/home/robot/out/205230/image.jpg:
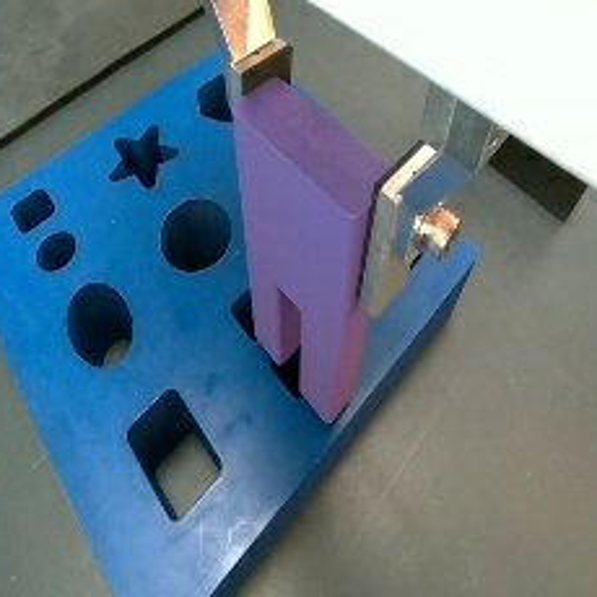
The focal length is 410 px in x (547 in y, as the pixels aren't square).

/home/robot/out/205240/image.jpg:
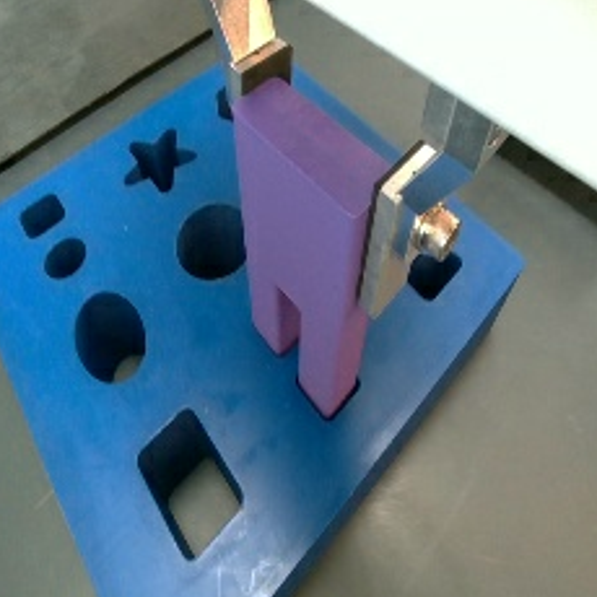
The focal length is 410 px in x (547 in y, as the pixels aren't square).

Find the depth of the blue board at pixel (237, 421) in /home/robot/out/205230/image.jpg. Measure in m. 0.20m.
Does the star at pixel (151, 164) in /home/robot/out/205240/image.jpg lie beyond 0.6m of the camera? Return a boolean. False
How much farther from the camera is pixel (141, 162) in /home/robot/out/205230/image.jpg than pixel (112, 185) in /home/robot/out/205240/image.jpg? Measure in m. 0.04m.
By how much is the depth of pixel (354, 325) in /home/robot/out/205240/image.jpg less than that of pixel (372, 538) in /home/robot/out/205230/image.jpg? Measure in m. 0.07m.
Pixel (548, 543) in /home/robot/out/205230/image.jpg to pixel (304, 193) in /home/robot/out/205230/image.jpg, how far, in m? 0.21m.
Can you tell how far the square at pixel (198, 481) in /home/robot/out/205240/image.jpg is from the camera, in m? 0.22m.
